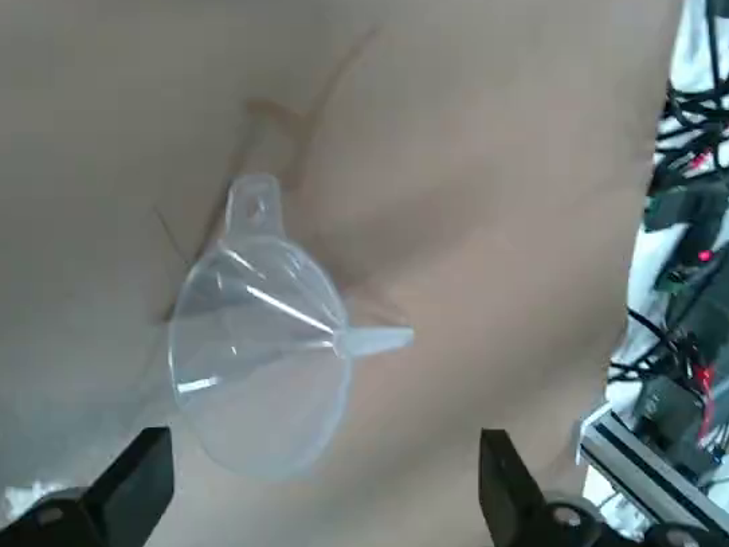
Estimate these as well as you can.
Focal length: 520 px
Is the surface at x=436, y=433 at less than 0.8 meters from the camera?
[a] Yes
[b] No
[a] Yes

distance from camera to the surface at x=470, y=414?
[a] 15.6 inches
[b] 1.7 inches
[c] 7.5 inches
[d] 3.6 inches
[a] 15.6 inches

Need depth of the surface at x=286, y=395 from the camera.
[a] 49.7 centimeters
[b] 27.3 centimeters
[b] 27.3 centimeters

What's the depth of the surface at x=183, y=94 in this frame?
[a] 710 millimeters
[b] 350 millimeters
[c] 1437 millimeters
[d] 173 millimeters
[d] 173 millimeters

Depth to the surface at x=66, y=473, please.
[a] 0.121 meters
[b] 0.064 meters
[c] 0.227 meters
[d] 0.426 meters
[c] 0.227 meters

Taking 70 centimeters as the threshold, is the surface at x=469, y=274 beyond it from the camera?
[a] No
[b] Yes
[a] No

